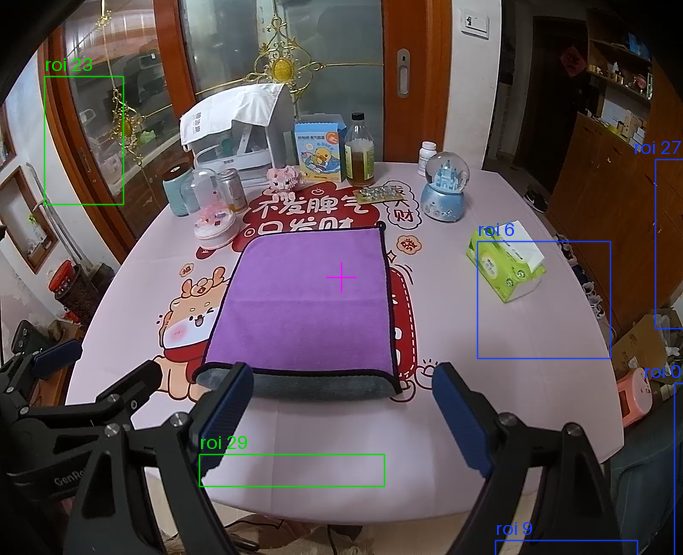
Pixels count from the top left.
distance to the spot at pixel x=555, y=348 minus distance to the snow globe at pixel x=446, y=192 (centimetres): -15.7
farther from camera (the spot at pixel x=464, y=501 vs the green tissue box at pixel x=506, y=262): green tissue box at pixel x=506, y=262
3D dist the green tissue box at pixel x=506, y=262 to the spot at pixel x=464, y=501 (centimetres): 36.9
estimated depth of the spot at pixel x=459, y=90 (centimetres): 54.6
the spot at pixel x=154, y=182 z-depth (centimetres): 107.0
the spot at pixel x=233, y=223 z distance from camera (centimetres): 54.1
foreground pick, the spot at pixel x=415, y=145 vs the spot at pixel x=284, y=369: spot at pixel x=284, y=369
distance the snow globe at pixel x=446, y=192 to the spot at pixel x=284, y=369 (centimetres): 46.3
